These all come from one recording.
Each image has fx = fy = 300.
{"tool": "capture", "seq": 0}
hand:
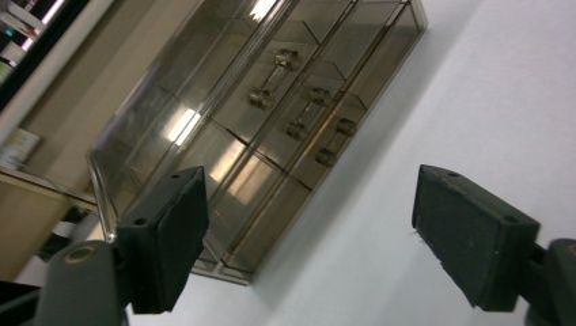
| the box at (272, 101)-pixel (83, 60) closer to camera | box at (272, 101) |
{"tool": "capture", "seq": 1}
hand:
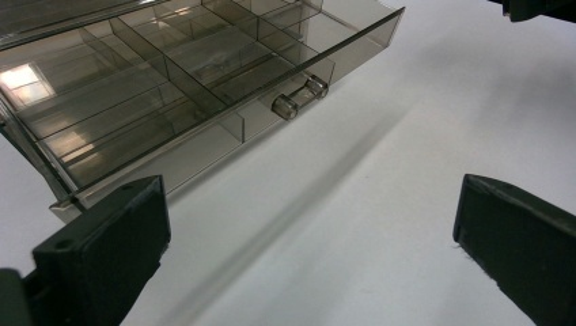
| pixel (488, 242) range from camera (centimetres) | 7.9 |
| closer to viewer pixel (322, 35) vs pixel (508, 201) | pixel (508, 201) |
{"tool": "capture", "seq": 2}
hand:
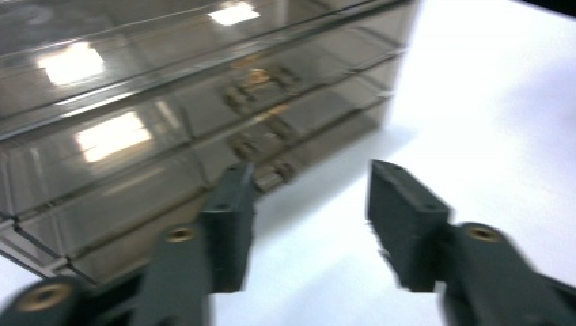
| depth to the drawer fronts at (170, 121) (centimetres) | 12.5 |
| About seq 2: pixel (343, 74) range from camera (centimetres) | 17.3 |
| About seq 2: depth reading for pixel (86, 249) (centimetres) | 13.7 |
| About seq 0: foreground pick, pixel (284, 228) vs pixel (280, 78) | pixel (280, 78) |
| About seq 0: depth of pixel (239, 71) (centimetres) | 15.2 |
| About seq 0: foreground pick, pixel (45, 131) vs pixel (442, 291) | pixel (442, 291) |
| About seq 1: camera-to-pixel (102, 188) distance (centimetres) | 8.7 |
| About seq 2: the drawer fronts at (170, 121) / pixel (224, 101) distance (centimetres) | 2.5 |
